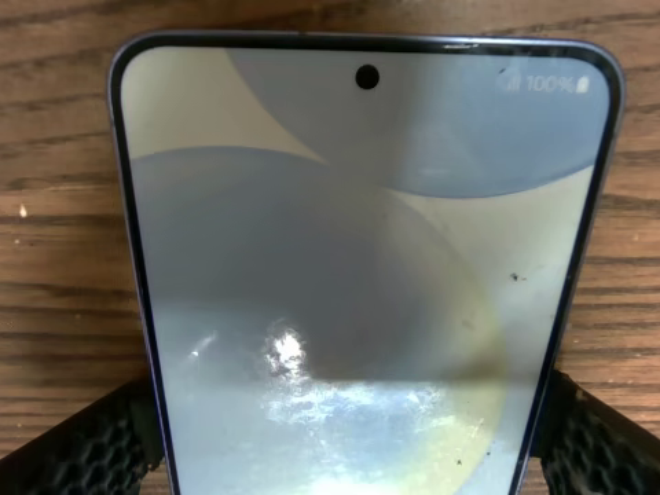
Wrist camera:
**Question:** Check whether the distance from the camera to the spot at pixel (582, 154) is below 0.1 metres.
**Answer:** yep

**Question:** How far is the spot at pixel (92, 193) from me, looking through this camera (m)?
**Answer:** 0.077 metres

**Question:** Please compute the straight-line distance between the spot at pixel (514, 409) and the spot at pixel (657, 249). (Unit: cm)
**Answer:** 4.0 centimetres

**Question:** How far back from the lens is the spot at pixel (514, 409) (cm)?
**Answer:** 8.7 centimetres

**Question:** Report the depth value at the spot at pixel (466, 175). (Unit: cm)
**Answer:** 6.9 centimetres

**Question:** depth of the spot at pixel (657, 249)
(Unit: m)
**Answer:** 0.081 metres

